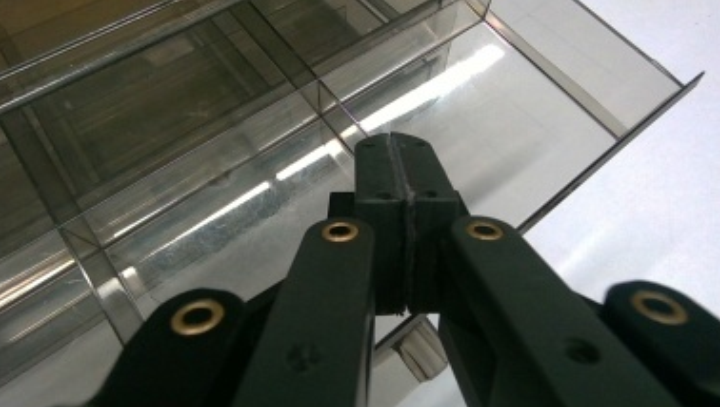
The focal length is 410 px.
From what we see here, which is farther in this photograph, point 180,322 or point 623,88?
point 623,88

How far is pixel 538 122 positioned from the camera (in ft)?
0.698

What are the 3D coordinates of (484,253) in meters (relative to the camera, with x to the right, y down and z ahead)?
(0.022, 0.009, 0.072)

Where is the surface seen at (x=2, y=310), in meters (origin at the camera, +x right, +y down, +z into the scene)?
(-0.144, 0.043, 0.170)

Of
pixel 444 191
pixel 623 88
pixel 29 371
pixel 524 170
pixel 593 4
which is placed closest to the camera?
pixel 444 191

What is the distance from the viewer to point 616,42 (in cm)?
23.8

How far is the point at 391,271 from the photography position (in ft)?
0.295

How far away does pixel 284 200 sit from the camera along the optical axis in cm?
19.3

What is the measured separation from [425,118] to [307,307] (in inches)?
6.67

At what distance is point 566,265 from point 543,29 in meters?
0.147

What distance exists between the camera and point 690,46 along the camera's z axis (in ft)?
0.775

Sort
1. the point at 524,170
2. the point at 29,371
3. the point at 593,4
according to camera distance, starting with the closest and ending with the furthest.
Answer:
the point at 29,371
the point at 524,170
the point at 593,4

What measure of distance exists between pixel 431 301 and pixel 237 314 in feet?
0.145

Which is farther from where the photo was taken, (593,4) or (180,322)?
(593,4)

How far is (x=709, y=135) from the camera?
209 mm

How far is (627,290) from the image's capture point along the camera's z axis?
64mm

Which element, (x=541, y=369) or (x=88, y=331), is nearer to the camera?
(x=541, y=369)

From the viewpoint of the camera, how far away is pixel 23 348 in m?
0.163

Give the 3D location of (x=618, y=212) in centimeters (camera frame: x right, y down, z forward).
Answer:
(12.1, 0.4, 19.0)

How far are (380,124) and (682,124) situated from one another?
0.160 metres

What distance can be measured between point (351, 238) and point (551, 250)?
13.7 cm

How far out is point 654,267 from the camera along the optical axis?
17.9 cm

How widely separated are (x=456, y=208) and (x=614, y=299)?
34 mm
